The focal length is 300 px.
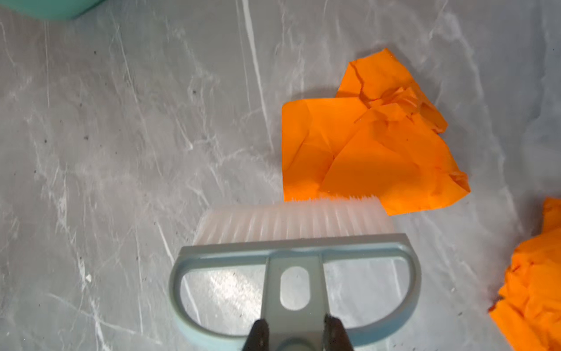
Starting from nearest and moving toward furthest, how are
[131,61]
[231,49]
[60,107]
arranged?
[231,49]
[131,61]
[60,107]

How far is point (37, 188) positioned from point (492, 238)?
1.264 ft

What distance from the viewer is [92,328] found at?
280mm

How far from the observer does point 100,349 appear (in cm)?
27.7

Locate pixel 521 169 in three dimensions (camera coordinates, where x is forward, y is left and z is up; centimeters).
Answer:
(16.0, -13.6, 0.3)

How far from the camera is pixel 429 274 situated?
178mm

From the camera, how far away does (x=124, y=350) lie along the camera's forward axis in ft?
0.875

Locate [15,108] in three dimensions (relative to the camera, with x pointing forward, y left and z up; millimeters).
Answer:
(318, 268, 64)

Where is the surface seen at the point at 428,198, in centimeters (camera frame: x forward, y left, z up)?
(16.7, -8.6, -1.2)

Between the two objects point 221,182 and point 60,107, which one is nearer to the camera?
point 221,182

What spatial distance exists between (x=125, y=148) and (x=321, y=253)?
21.7cm

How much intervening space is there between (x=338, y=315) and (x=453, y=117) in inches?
5.41

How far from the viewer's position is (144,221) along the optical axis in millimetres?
258

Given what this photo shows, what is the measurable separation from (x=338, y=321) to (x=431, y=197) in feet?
0.373

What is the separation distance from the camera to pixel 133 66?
26.1 cm

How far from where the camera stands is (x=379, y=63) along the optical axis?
0.182 m

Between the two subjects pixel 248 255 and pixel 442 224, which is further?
pixel 442 224

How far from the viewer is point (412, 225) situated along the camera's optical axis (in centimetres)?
18.1

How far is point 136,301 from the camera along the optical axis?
262mm

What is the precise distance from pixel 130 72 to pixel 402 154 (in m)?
0.231

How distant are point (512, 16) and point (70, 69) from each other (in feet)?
1.158

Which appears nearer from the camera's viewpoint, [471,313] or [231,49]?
[471,313]

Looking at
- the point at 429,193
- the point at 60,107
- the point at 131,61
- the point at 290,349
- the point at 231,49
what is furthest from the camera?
the point at 60,107
